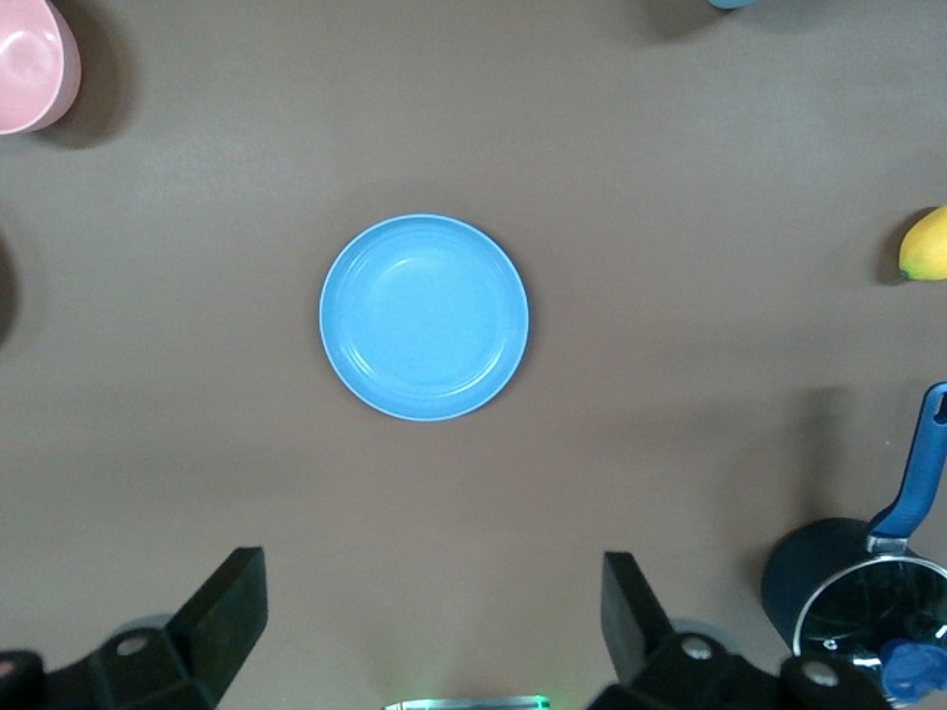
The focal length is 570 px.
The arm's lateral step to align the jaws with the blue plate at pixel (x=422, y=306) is 0.038 meters to the left.
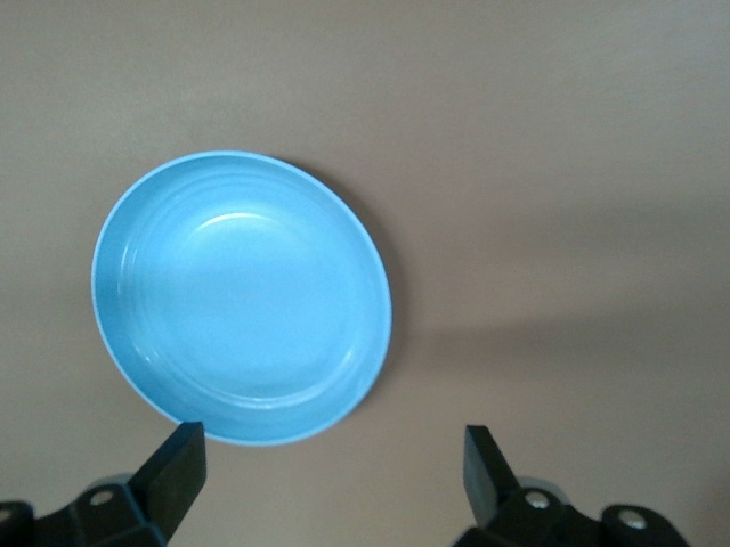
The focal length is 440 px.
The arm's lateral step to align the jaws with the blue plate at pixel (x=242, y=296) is 0.073 meters to the left.
